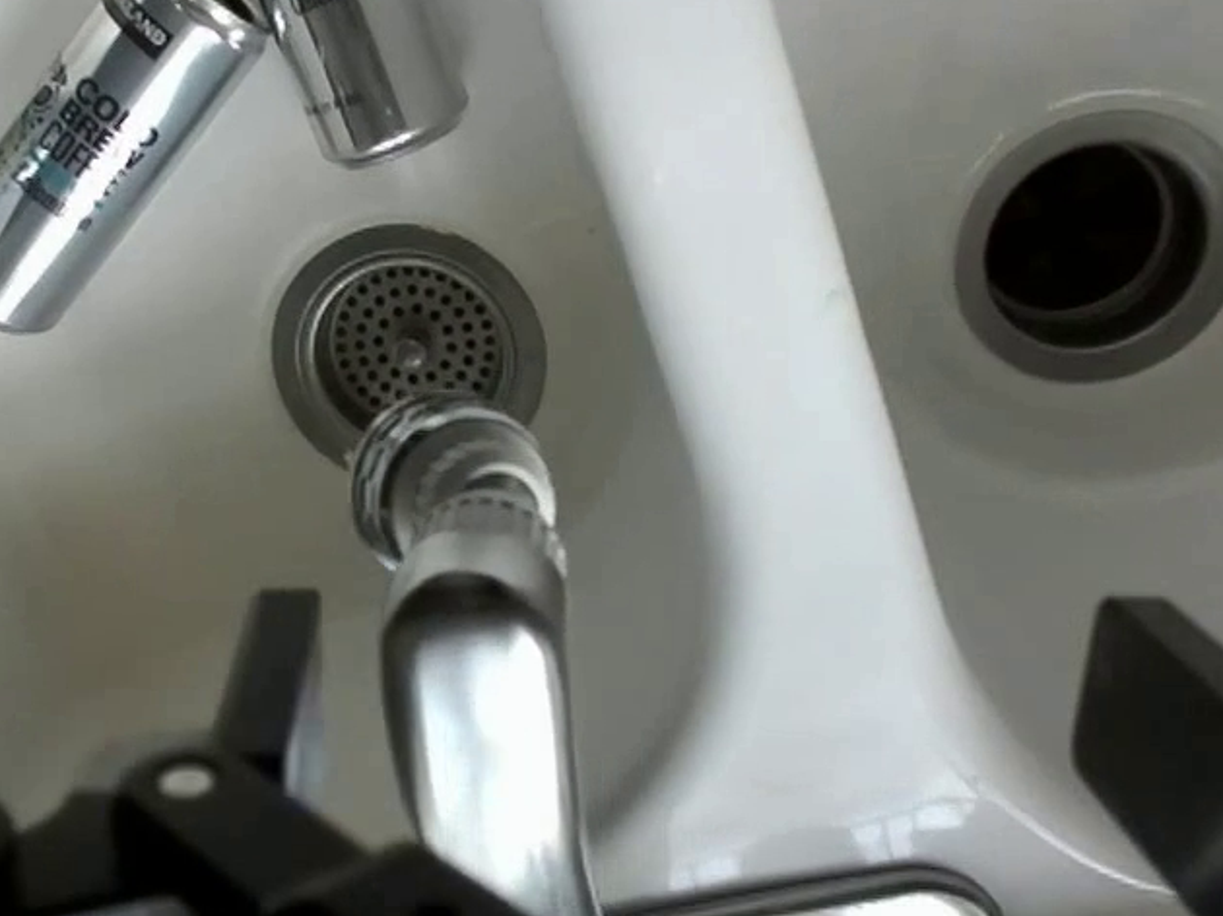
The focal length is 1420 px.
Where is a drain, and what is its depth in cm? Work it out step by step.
Position in the image: (402, 309)
Opposite edges: (275, 362), (533, 305)
Apparent size = √((533 - 275)² + (362 - 305)²) = 264 px
True size ≈ 11.2 cm
Distance = focal length · true size / apparent size = 1420 · 11.2 / 264 = 60.2 cm
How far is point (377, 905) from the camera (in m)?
0.092
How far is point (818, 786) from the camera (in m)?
0.414
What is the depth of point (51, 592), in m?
0.640
